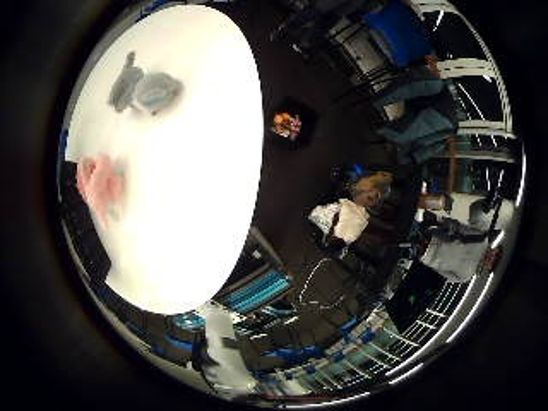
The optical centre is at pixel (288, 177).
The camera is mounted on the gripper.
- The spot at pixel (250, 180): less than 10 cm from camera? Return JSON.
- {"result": false}
